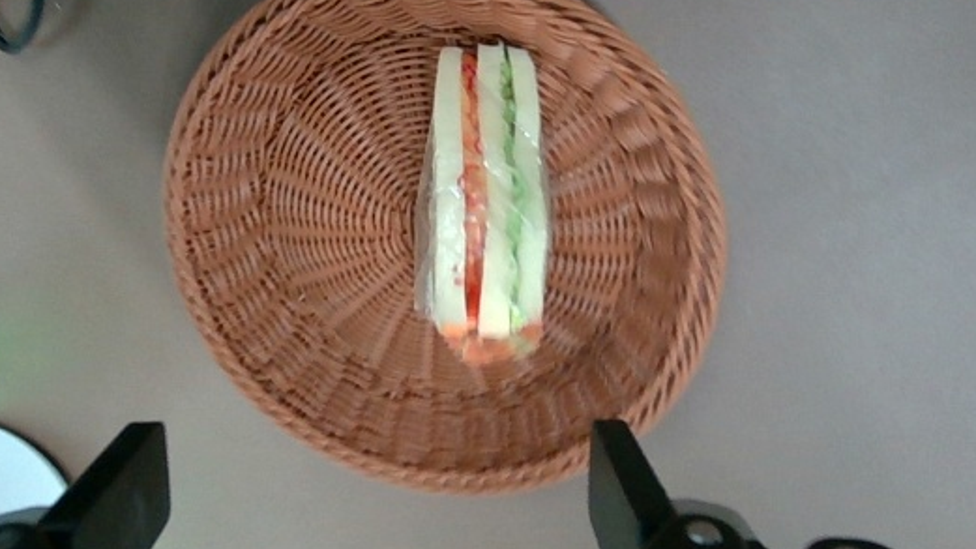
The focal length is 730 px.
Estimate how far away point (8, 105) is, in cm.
45.9
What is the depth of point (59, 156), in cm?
46.3
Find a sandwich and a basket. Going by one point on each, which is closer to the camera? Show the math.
Sandwich: at (486, 193), depth ≈ 31.4 cm
Basket: at (240, 276), depth ≈ 42.5 cm
Depths: 31.4 < 42.5
Closer to the camera: sandwich
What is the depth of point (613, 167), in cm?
37.7
